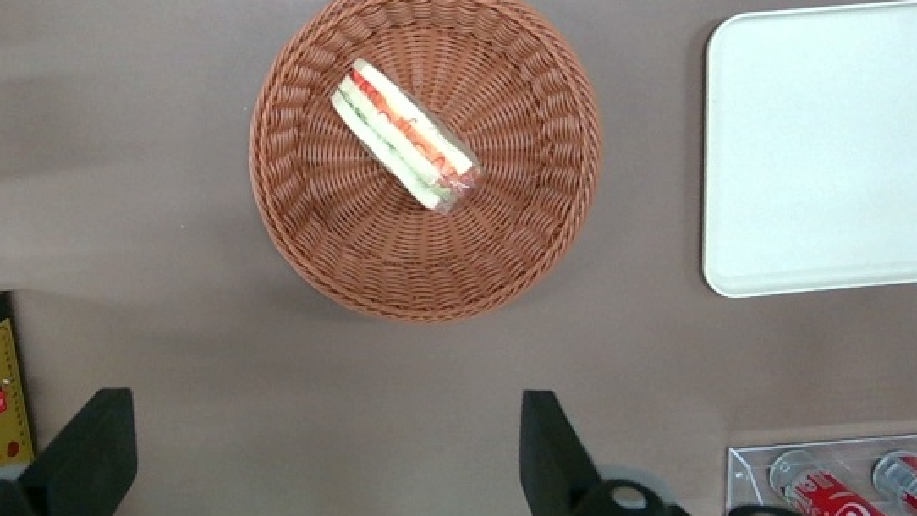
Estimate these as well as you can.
Which way is the sandwich from the hand, and how far along each of the hand's axes? (in metres) Leave out the unit. Positive means left and up and forward.
-0.029, 0.034, 0.346

I need to line up with the basket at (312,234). How far sideways? (in metres) Leave out the unit. Count left as positive.
0.048

Quick check: fingertips to the basket, along the approach axis, how far? (in metres) Leave out the unit.
0.418

